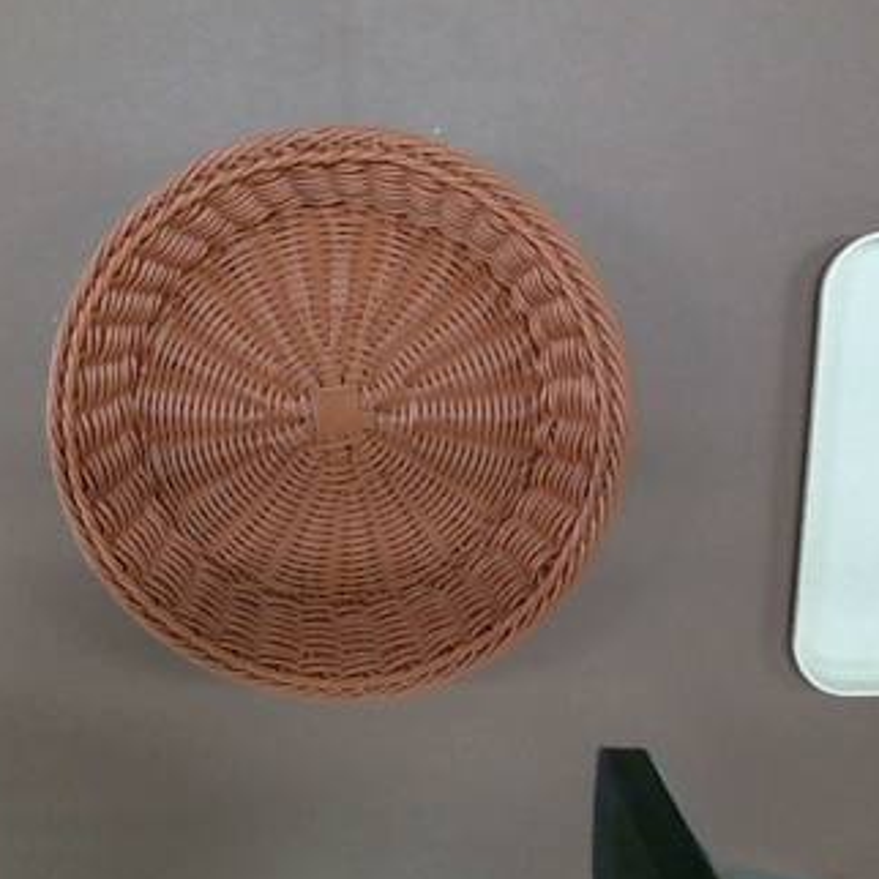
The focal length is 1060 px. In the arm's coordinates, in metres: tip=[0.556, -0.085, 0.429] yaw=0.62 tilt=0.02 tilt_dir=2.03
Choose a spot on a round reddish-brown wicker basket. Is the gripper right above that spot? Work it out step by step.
Round reddish-brown wicker basket: at (342, 388)
Spot straight below the gripper: (341, 407)
Gap right in the picture ≈ 0.001 m
Gap up in the picture ≈ 0.010 m
Picture right, in the arm's axes = (cos(yaw), sin(yaw)) = (cos(0.62), sin(0.62)) = (0.814, 0.581)
Picture up, in the arm's axes = (-sin(yaw), cos(yaw)) = (-0.581, 0.814)
Move = gap right × picture right + gap up × picture up = 0.001 × (0.814, 0.581) + 0.010 × (-0.581, 0.814) = (-0.005, 0.009) m
Goal = tip + move = (0.556, -0.085) + (-0.005, 0.009) = (0.551, -0.076) m
Length of the move = √((-0.005)² + 0.009²) = 0.010 m
Lined up (within 0.02 m)? 0.010 < 0.02, so yes
